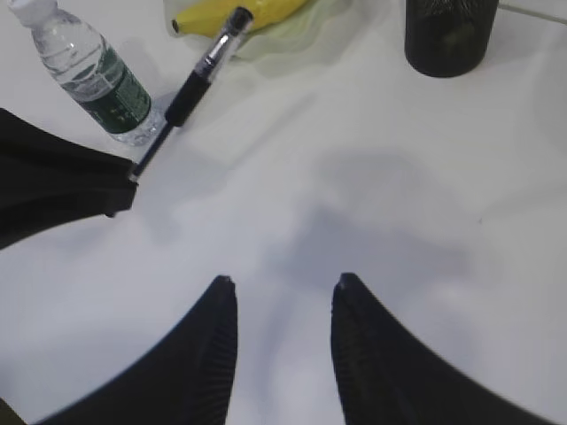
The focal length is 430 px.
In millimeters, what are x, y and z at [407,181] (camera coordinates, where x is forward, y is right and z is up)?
(395, 111, 13)

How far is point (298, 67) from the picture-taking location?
482mm

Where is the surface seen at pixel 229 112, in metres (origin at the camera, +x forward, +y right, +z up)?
(0.476, -0.061, 0.090)

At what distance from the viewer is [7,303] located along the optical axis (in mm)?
434

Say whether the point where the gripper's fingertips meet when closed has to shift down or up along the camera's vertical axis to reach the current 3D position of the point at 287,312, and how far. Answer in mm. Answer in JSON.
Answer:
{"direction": "down", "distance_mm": 73}

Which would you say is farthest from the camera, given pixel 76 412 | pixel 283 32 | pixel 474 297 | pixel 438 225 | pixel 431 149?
pixel 283 32

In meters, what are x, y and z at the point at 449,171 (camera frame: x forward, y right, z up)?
(0.390, 0.147, 0.021)

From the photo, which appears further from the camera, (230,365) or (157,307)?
(157,307)

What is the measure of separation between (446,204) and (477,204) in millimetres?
25

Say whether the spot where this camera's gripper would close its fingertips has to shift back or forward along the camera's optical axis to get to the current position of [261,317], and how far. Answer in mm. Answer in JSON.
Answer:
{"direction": "forward", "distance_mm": 248}

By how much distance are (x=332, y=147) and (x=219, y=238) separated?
0.142 meters

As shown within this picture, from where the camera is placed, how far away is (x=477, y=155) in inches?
15.39

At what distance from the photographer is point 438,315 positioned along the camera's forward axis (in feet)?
1.114

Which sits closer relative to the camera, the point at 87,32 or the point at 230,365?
the point at 230,365

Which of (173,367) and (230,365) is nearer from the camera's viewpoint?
(173,367)

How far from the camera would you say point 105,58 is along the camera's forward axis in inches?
15.74

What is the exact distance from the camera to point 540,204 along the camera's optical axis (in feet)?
1.181

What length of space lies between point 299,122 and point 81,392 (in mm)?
318

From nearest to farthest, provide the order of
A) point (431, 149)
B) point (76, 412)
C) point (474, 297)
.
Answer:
point (76, 412), point (474, 297), point (431, 149)

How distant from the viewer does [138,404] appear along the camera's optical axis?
64 mm

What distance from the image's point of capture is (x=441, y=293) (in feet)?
1.135

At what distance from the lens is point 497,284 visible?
340 mm

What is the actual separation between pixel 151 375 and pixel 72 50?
0.380 m

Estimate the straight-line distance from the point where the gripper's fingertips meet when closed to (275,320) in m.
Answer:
0.257

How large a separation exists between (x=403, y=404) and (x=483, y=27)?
1.320 ft

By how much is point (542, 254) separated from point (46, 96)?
57.2 cm

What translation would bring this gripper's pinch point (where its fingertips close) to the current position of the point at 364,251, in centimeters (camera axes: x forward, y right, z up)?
(25.3, 6.9, -2.3)
